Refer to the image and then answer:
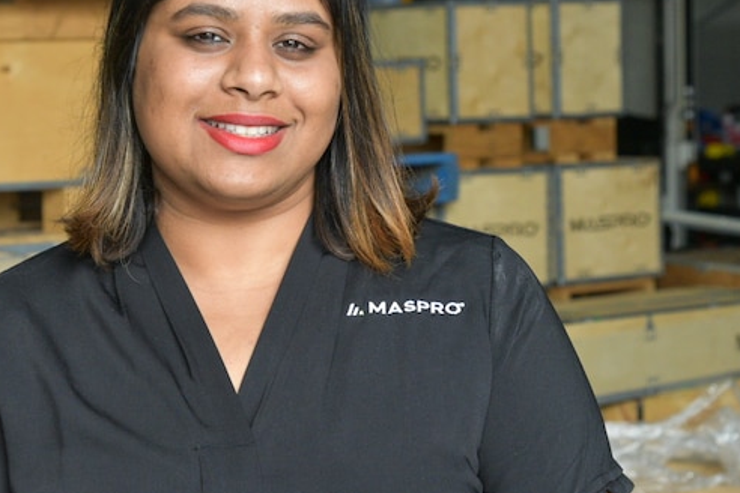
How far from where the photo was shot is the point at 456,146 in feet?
23.2

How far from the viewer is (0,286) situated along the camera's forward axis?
74.6 inches

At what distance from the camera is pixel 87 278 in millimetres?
1884

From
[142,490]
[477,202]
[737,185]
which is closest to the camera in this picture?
[142,490]

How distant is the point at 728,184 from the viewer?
11777mm

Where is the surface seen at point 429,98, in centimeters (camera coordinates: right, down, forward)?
(24, -61, 706)

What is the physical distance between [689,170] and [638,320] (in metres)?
7.01

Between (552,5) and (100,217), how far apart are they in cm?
540

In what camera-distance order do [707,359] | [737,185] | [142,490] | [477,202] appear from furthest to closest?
[737,185] → [477,202] → [707,359] → [142,490]

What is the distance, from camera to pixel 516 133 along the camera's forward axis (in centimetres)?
726

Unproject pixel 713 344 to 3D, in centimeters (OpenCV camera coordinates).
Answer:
(101, 29, 515)

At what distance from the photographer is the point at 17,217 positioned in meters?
5.05

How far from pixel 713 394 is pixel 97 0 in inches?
77.8

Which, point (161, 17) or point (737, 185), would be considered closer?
point (161, 17)

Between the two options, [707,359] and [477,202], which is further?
[477,202]

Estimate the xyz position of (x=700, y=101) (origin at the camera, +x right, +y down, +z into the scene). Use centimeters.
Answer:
(349, -154, 1836)

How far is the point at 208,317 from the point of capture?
186cm

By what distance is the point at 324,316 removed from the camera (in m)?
1.84

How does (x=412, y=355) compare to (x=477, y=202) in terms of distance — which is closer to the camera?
(x=412, y=355)

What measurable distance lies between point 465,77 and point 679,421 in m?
3.14

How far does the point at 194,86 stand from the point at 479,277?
367 mm

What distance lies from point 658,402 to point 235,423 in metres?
3.20

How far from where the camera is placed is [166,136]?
5.96ft
